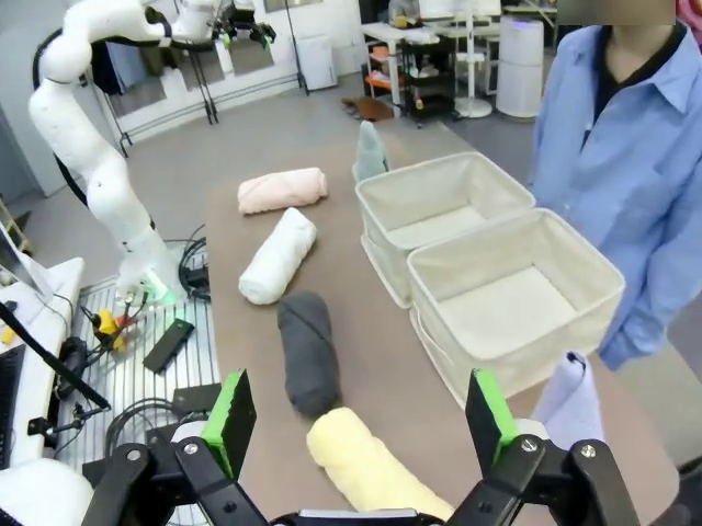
less depth (the spot at pixel 98,299 vs the yellow roll at 372,468): The yellow roll at 372,468.
more distant: the lavender cone at 567,401 or the spot at pixel 297,374: The spot at pixel 297,374.
depth to the spot at pixel 446,46: 269.2 cm.
less depth (the spot at pixel 371,278 vs the spot at pixel 418,49): The spot at pixel 371,278.
